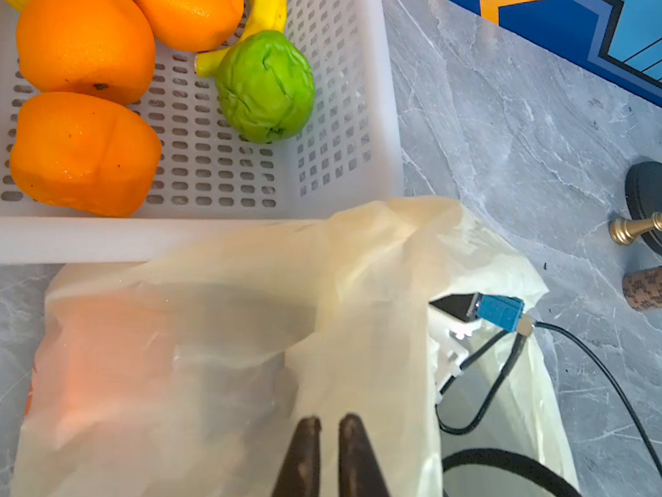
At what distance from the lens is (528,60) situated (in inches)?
19.81

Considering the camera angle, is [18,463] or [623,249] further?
[623,249]

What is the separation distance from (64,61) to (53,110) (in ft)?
0.11

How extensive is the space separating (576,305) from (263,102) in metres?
0.37

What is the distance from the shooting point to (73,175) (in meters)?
0.22

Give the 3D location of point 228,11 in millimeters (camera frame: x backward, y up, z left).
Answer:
(-287, 156, 72)

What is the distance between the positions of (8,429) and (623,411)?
50.1 centimetres

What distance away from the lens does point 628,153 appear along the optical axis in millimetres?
546

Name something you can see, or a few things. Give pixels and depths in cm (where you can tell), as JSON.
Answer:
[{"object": "bag", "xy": [196, 323]}, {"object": "basket", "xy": [64, 236], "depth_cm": 17.9}, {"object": "green fruit", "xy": [263, 86], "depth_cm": 26.8}]

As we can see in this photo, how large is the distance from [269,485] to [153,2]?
0.28 m

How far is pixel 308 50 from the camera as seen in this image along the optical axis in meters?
0.32

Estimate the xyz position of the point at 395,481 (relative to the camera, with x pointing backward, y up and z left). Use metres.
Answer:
(-0.124, -0.057, -0.017)

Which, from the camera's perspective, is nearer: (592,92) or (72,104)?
(72,104)

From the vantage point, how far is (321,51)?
307mm

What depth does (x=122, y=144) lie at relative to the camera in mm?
228

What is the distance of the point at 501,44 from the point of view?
489mm

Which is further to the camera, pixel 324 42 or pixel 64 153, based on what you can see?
pixel 324 42

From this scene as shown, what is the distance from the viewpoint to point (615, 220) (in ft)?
1.61
